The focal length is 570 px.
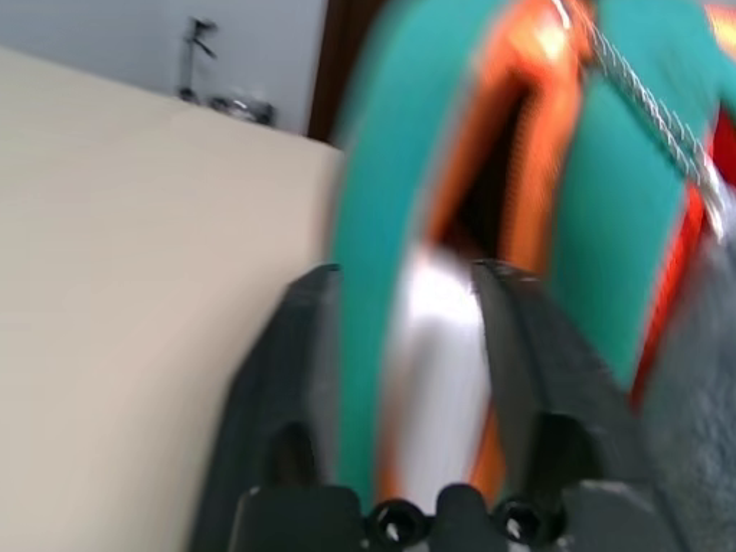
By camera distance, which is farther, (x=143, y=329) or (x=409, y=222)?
(x=143, y=329)

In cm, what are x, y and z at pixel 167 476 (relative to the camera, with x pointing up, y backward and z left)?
(-9.8, -27.8, 9.8)

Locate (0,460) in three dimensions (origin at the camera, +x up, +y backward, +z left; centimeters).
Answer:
(-8.5, -26.2, 17.0)

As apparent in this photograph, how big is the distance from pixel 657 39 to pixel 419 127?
6.3cm

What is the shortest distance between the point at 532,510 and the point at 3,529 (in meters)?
0.255

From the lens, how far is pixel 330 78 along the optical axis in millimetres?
2279

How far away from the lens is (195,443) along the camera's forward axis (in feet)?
0.978

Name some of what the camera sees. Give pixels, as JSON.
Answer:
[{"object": "pencil case", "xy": [432, 374]}]

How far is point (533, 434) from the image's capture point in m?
0.082

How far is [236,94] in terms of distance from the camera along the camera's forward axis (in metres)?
2.399

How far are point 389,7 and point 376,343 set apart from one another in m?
2.208

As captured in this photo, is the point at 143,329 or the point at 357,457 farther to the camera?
the point at 143,329

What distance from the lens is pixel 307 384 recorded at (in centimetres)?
8.7

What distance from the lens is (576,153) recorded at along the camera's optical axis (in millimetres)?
134

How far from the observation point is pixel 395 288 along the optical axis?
0.485 ft

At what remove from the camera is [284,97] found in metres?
2.375

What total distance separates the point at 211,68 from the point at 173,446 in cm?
237.5

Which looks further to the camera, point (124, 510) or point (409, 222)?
point (124, 510)
